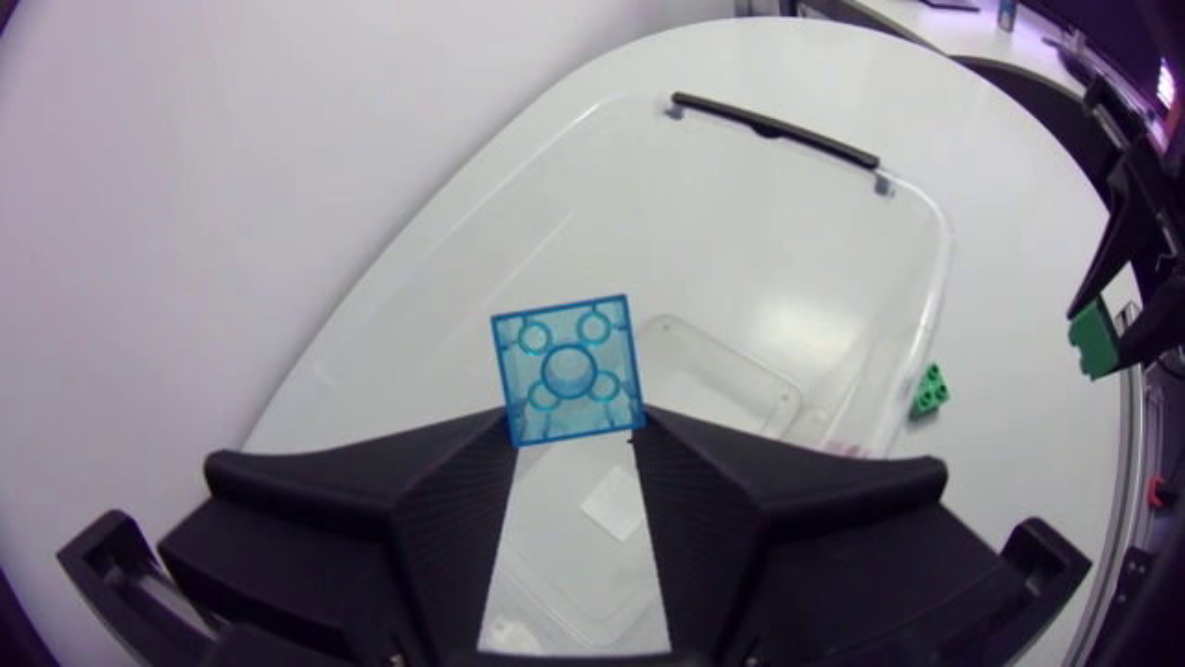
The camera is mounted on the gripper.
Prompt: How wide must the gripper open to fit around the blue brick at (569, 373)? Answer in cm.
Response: 3.3 centimetres

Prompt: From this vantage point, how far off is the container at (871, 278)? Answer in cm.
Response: 29.2 centimetres

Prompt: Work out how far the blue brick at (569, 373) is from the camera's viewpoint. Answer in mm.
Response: 98 millimetres

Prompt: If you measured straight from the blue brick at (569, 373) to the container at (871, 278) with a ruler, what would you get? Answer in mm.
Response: 320 millimetres

